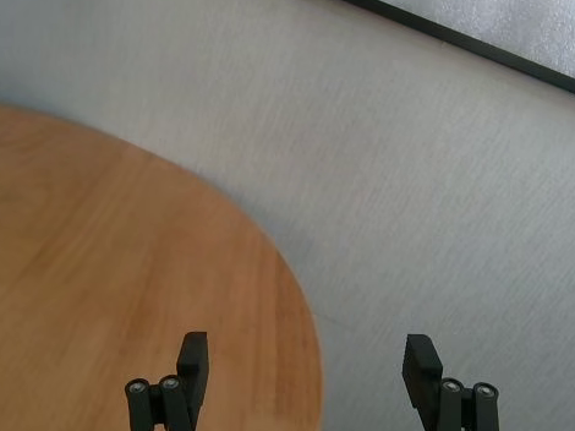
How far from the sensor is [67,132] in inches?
22.10

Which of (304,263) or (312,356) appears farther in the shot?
(304,263)

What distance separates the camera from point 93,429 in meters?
0.264

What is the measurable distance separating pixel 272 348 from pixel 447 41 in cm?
31.4

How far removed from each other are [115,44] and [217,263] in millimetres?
298

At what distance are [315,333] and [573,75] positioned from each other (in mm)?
326

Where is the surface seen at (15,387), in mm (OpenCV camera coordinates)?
(-156, 98, 269)

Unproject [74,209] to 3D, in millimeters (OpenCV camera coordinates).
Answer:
(-195, -5, 435)

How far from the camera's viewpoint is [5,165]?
1.503 ft

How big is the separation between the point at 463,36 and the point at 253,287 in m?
0.294

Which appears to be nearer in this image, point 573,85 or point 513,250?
point 573,85

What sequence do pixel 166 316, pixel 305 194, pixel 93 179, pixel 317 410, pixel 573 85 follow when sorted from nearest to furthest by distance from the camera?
pixel 317 410 → pixel 166 316 → pixel 573 85 → pixel 93 179 → pixel 305 194

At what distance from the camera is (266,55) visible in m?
0.517

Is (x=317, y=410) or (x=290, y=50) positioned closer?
(x=317, y=410)

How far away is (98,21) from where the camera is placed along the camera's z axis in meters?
0.545

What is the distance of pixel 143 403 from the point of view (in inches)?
5.10

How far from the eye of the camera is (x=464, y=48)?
0.447 m

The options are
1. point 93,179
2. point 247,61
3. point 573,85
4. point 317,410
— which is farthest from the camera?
point 247,61

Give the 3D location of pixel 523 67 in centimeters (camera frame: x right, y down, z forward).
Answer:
(21.3, -13.4, 44.1)

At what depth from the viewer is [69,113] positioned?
59.9cm

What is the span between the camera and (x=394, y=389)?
2.117ft

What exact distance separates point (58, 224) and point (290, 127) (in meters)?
0.263

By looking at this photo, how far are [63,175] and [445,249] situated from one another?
0.420m
